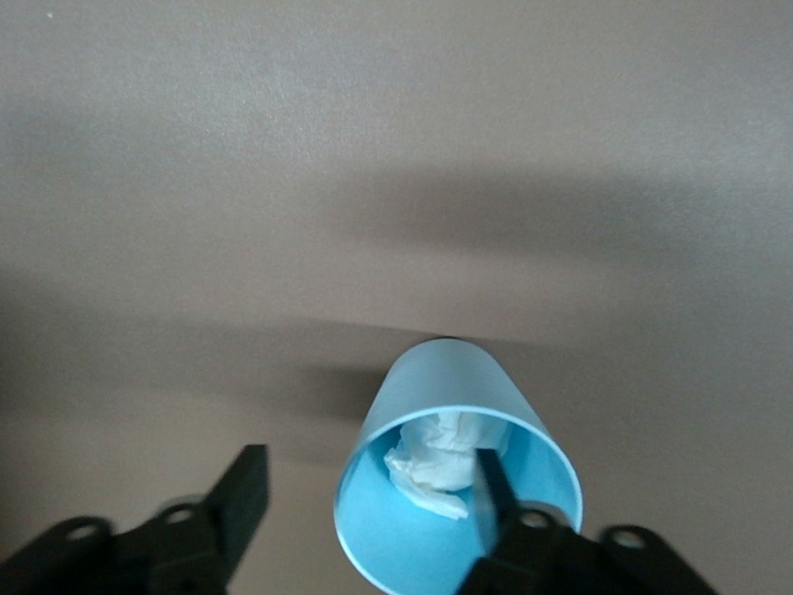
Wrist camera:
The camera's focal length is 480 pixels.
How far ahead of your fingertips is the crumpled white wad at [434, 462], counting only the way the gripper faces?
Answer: 2 centimeters
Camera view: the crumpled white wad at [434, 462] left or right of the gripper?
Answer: Right
